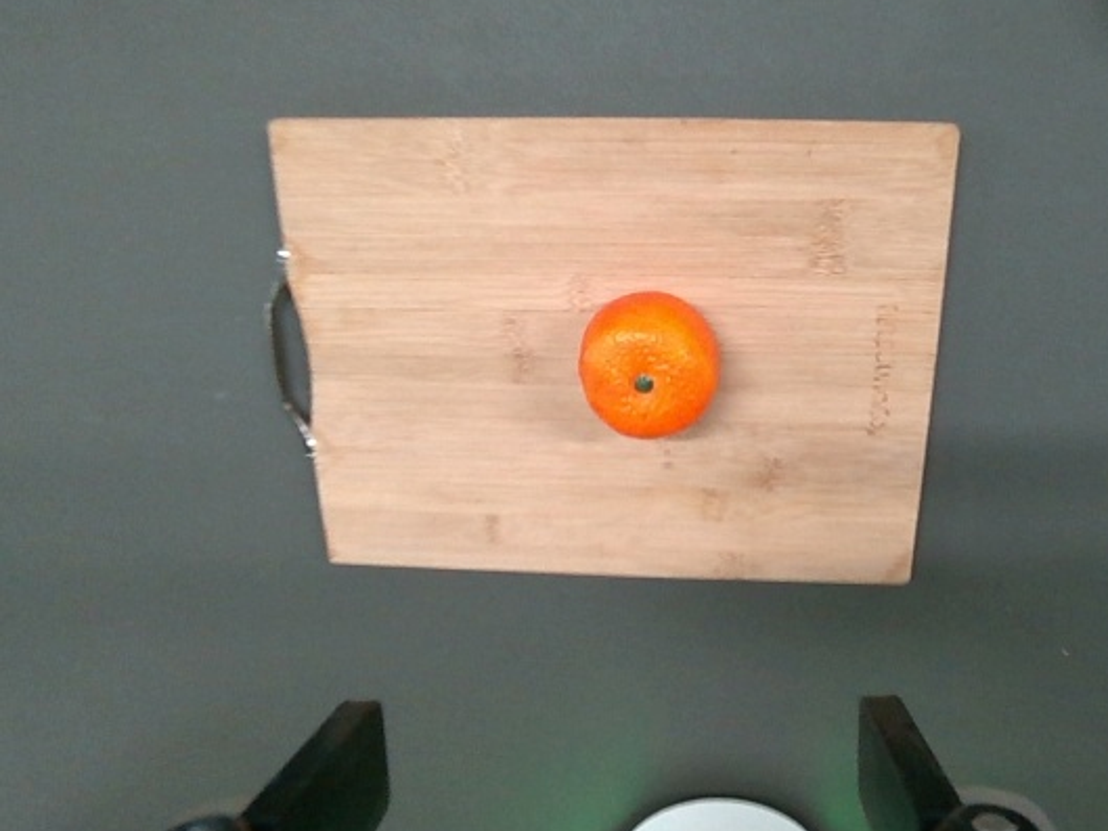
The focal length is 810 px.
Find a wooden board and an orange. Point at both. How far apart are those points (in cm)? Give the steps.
Wooden board: at (457, 245), depth ≈ 40.6 cm
Orange: at (650, 363), depth ≈ 36.2 cm
Gap in the image plane ≈ 11.7 cm
Depth gap = 40.6 − 36.2 = 4.4 cm
Straight-line distance = √(gap in the image plane² + depth gap²) = √(11.7² + 4.4²) = 12.5 cm
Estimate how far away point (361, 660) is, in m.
0.495
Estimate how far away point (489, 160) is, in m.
0.392
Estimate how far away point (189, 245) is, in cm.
42.2
